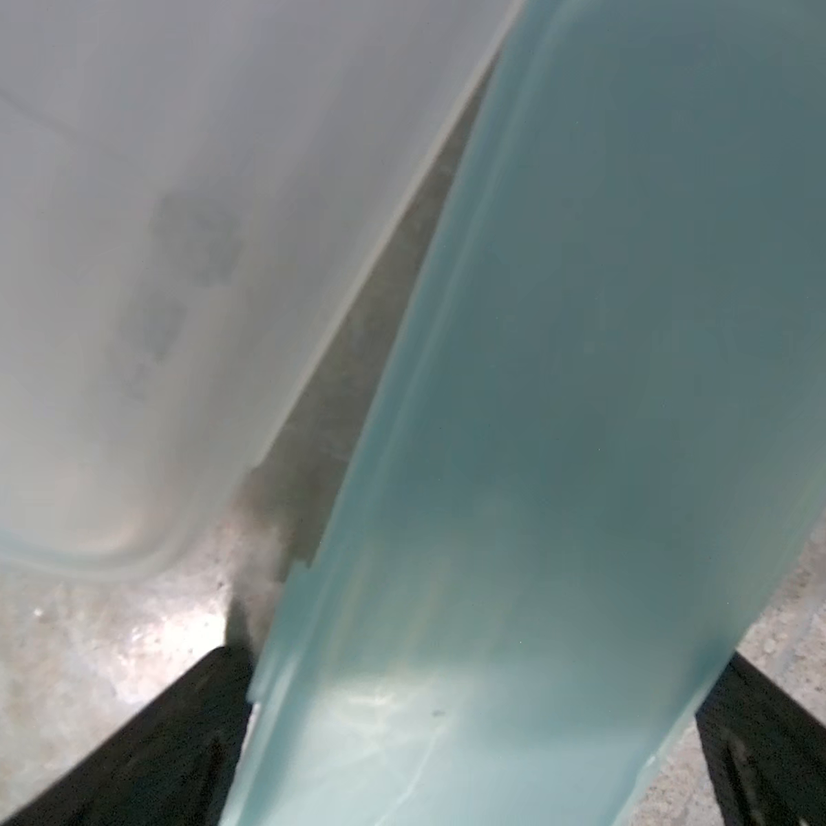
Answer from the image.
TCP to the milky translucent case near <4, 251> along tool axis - 1.0 cm
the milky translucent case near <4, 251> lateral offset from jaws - left by 6.9 cm
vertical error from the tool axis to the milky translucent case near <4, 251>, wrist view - up by 7.6 cm
